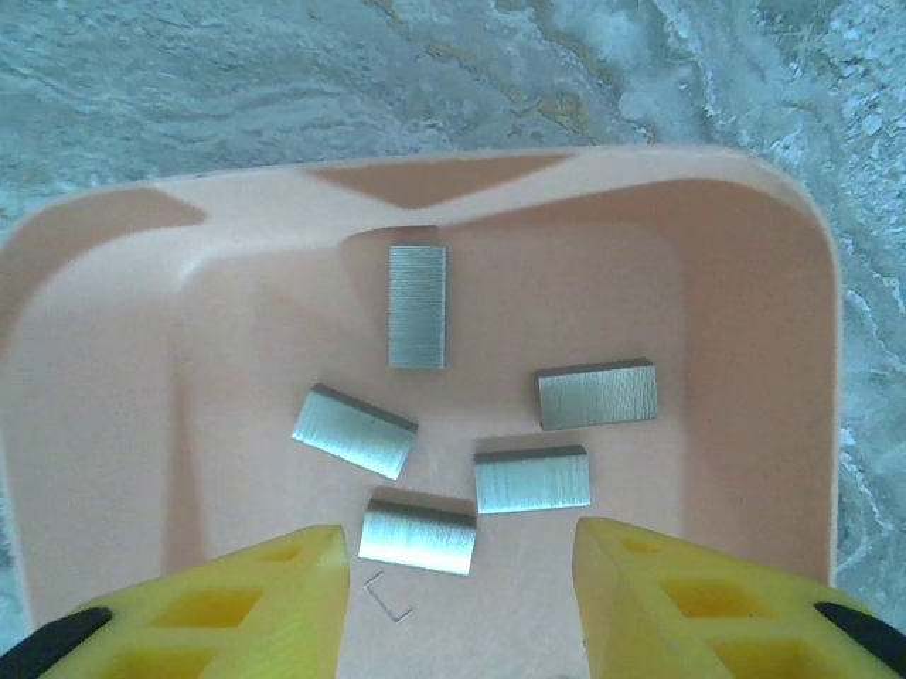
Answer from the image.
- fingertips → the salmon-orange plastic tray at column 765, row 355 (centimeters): 6.3
